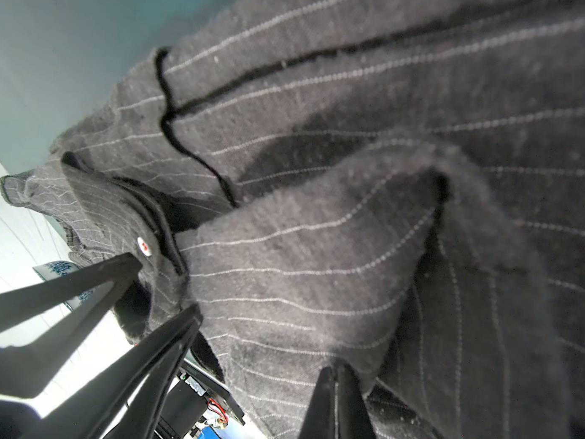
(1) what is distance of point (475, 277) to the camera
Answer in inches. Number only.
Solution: 2.5
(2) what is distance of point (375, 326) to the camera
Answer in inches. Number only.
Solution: 3.3
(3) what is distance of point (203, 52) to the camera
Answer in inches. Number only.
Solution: 3.4
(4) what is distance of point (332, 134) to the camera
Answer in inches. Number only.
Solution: 2.9
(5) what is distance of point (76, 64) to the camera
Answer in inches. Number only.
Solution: 6.6
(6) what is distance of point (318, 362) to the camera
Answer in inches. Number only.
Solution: 4.2
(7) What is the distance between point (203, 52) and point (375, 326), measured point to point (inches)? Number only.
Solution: 3.6
